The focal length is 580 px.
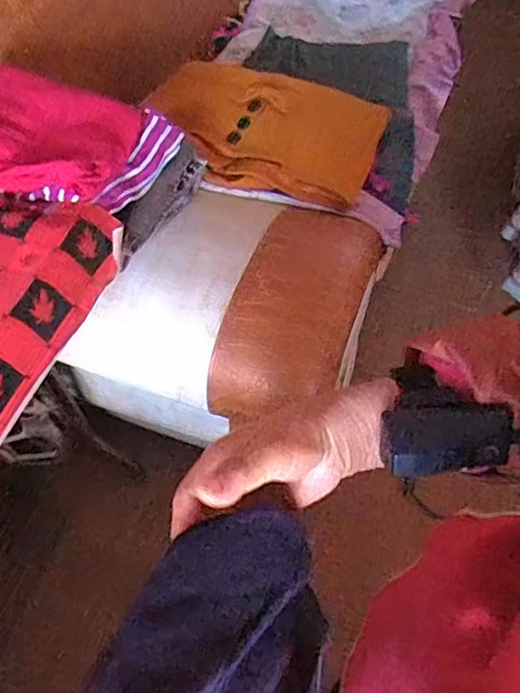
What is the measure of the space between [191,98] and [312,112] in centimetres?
22.5

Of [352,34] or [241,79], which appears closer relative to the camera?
[241,79]

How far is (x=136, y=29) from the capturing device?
1.353m

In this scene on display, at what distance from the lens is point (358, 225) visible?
0.997m

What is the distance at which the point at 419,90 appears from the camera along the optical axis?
1.539m

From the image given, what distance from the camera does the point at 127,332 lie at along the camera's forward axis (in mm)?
823

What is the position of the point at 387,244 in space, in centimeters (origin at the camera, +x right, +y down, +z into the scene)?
(24.0, -19.4, 110.0)

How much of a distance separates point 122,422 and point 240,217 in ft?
1.737

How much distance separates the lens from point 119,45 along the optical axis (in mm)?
1378

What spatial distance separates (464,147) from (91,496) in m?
1.196

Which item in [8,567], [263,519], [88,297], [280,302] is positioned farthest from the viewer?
[8,567]

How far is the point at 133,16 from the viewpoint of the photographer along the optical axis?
51.77 inches

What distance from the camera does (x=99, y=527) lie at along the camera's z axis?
1.271 metres

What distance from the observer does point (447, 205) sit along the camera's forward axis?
1525 mm

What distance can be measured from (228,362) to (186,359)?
0.072 metres

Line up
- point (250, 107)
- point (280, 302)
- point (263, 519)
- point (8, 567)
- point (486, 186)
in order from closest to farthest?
point (263, 519) < point (280, 302) < point (250, 107) < point (8, 567) < point (486, 186)

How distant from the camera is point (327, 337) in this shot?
2.585 feet

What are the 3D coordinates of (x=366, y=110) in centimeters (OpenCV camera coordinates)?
(19.5, -43.5, 104.4)

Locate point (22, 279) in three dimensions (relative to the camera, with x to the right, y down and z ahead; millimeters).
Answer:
(-272, -77, 649)

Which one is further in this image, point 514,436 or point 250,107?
point 250,107

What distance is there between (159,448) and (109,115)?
0.724m

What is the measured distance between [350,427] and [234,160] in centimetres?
73.7
